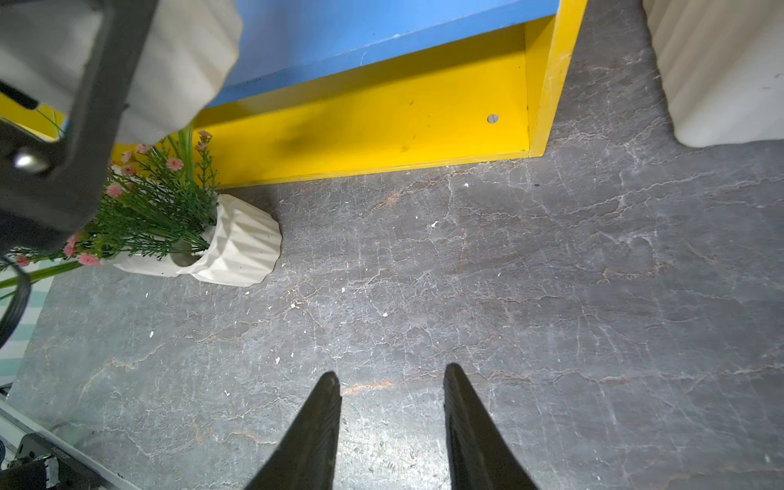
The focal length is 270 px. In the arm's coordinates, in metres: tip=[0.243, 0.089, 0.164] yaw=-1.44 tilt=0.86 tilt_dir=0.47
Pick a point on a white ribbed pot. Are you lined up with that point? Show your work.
White ribbed pot: pixel (241, 256)
Where the gripper would land, going straight down: (452, 362)
Gap right in the picture ≈ -0.203 m
Gap up in the picture ≈ 0.092 m
Picture right, in the arm's axes = (cos(yaw), sin(yaw)) = (cos(-1.44), sin(-1.44)) = (0.130, -0.991)
Picture up, in the arm's axes = (-sin(yaw), cos(yaw)) = (0.991, 0.130)
Move = gap right * picture right + gap up * picture up = -0.203 * (0.130, -0.991) + 0.092 * (0.991, 0.130) = (0.065, 0.213) m
Target = tip + move = (0.243, 0.089) + (0.065, 0.213) = (0.308, 0.302) m
Distance to move = sqrt(0.065^2 + 0.213^2) = 0.223 m
Lined up (within 0.02 m)? 0.223 >= 0.02, so no
